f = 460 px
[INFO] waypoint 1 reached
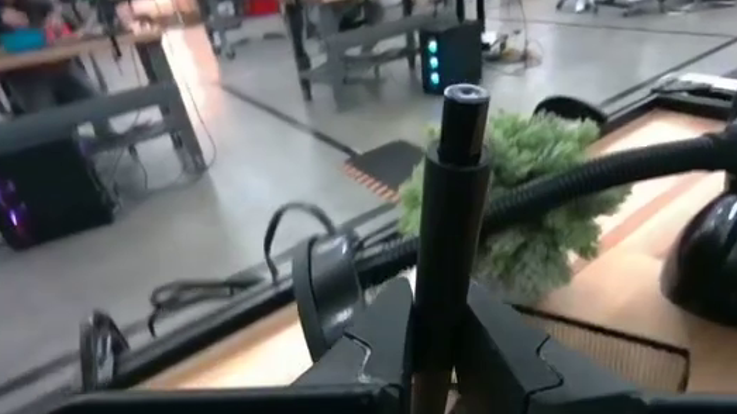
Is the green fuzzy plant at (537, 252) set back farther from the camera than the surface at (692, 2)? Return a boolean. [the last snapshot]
False
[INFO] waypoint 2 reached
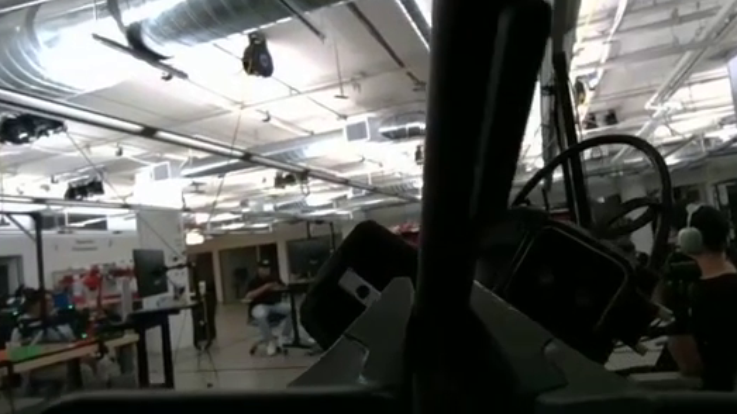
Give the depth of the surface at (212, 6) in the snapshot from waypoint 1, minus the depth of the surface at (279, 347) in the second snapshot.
-840mm
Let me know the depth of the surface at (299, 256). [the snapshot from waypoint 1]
239mm
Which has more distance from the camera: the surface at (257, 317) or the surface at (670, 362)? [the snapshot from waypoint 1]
The surface at (257, 317)
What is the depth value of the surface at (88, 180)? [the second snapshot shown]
5296mm
